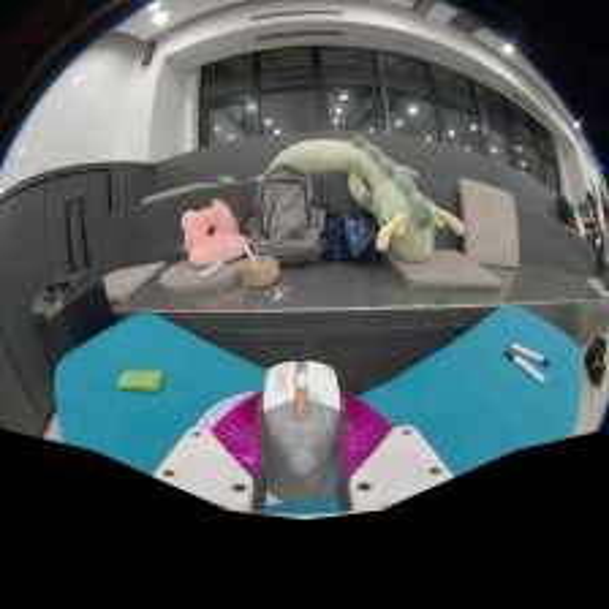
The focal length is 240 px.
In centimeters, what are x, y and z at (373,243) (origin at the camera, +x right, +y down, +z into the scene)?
(31.8, -27.8, 104.4)

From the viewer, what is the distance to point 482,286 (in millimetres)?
709

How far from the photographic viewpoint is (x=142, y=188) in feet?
4.294

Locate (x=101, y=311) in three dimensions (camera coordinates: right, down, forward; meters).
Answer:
(-0.727, 0.028, 0.612)

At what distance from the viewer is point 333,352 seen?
70.1cm

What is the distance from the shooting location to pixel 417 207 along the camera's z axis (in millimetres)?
730

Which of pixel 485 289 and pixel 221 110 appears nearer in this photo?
pixel 485 289

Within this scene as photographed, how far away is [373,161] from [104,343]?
3.935ft

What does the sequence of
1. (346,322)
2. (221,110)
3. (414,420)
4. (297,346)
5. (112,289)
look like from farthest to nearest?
(221,110), (112,289), (297,346), (346,322), (414,420)

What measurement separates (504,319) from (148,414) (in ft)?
2.977

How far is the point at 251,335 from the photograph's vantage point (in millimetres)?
685

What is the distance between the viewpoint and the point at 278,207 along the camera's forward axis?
943 mm

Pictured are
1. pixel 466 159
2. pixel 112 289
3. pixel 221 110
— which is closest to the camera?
pixel 112 289

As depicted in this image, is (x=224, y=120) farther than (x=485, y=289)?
Yes

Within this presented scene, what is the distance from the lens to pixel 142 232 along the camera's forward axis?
1110 mm

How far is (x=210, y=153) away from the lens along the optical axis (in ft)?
4.595

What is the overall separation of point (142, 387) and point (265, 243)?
2.383 ft

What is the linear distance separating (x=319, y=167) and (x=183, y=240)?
2.632ft

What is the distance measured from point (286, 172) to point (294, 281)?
19.41 inches

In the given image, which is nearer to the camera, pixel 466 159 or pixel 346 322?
pixel 346 322

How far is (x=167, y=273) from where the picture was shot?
37.48 inches

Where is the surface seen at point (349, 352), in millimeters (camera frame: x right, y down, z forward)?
(134, 145, 697)

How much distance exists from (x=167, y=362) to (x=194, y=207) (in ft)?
3.019
